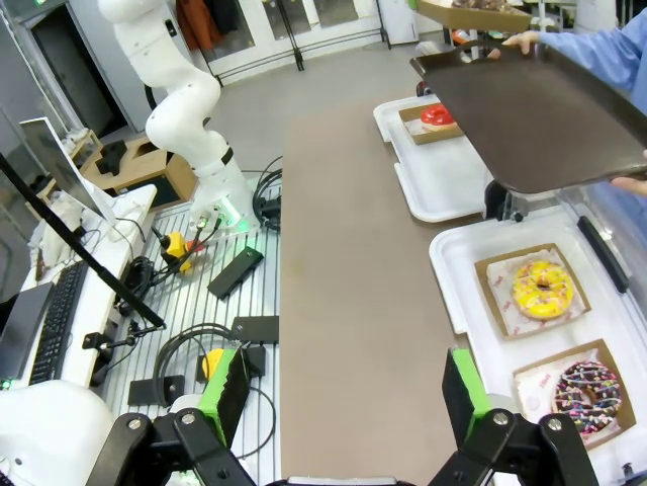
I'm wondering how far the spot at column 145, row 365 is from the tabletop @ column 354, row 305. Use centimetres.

Approximately 53.4 cm.

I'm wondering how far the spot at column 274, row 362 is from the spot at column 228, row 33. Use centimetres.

Approximately 396.3 cm.

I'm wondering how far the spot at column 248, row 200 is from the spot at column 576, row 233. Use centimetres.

Approximately 79.7 cm.

